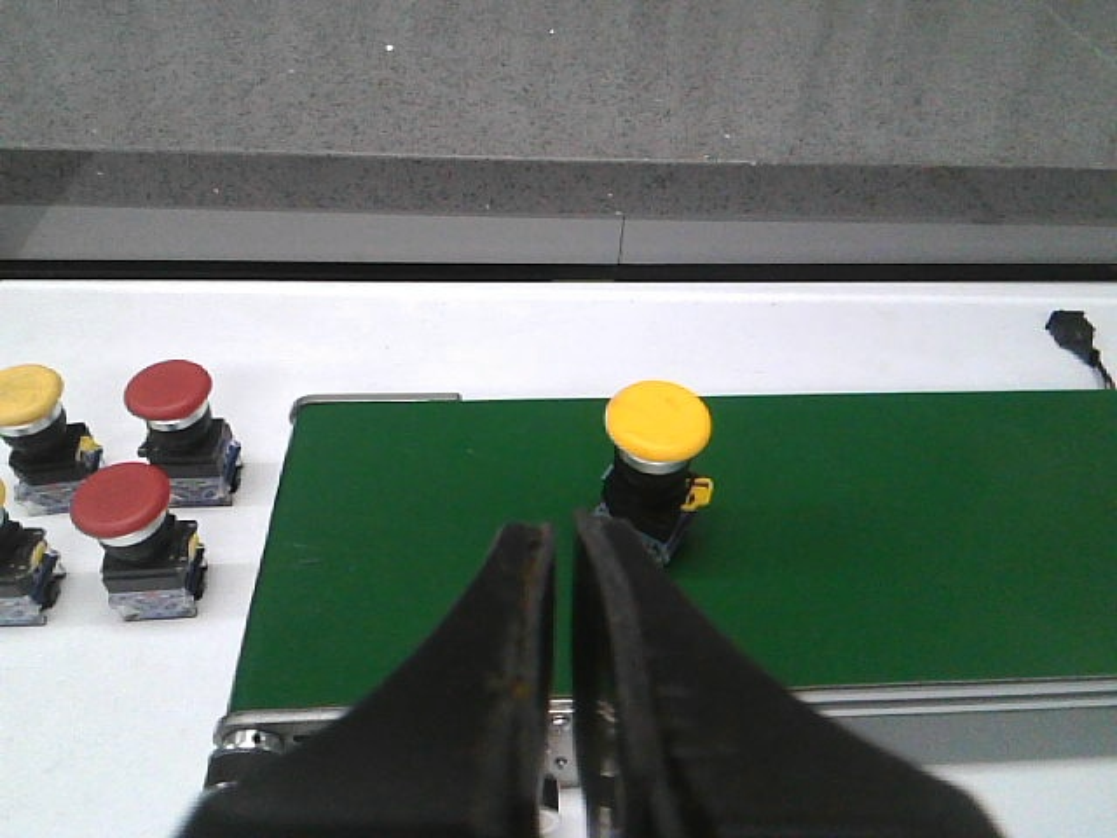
Query: Someone wants to drag the red button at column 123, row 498 to the yellow round button cap at column 657, row 419. Do they drag it right or left in the picture?
Result: Right
Query: Would the yellow round button cap at column 657, row 419 be too wide to fit between fingers spread 5 cm apart?
Result: No
